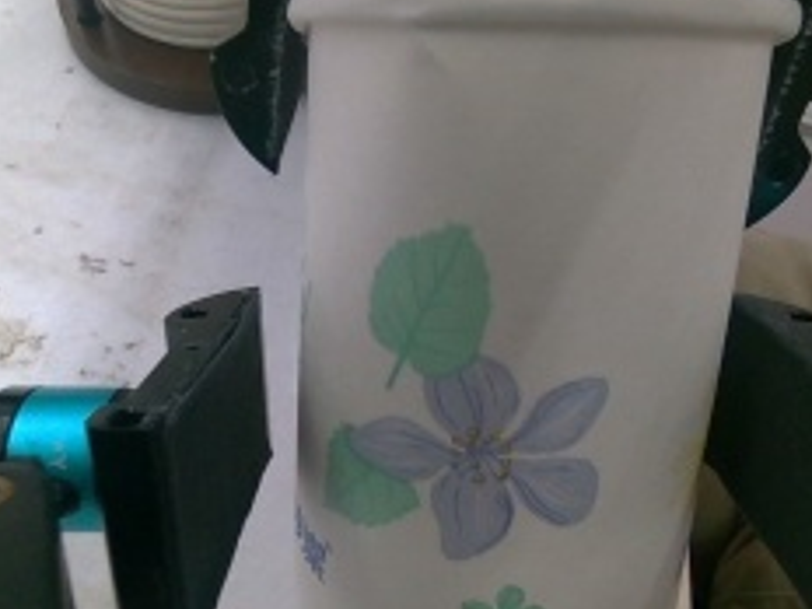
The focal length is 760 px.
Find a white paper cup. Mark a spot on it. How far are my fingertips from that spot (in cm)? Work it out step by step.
Where the fingertips would meet: pixel (485, 386), depth ≈ 11.4 cm
White paper cup: pixel (537, 103), depth ≈ 6.0 cm
Ahead = object depth - fingertip depth = 6.0 - 11.4 = -5.4 cm
Right of the fingertips ≈ 0.0 cm
Down from the fingertips ≈ -2.6 cm
Straight-line distance = sqrt(ahead^2 + right^2 + down^2) = sqrt((-5.4)^2 + 0.0^2 + (-2.6)^2) = 6.0 cm
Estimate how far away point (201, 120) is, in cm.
25.3
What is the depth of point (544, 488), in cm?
7.1
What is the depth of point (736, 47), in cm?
6.2
